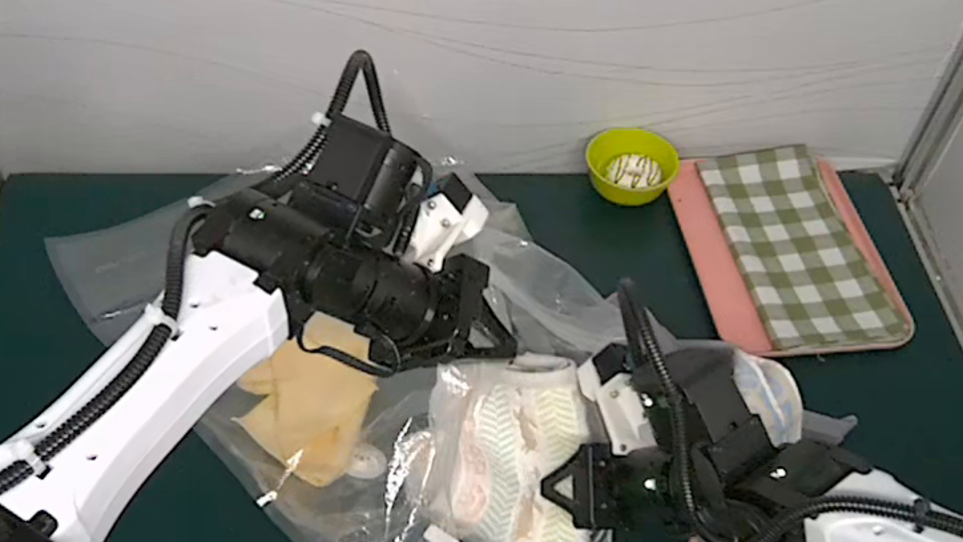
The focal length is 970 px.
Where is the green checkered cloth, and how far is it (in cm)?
(816, 281), 112.8 cm
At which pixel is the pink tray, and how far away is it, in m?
(728, 300), 1.124 m
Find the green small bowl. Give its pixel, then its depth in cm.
(625, 165), 120.9 cm
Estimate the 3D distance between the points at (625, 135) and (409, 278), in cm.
64.0
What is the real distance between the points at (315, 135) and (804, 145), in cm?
83.3
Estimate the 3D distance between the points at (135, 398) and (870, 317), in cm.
88.9
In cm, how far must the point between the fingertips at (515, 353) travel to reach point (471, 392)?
6.0
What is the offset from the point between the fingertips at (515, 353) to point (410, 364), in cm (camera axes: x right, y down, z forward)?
-8.2, 0.4, -4.2
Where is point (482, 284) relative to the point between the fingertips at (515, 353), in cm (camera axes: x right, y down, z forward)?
-3.1, -5.5, -7.2
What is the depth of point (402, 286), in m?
0.67
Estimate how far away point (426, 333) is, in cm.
68.7
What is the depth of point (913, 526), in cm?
55.6
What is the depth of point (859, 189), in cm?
124.6
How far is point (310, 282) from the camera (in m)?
0.57
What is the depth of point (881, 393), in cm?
105.6
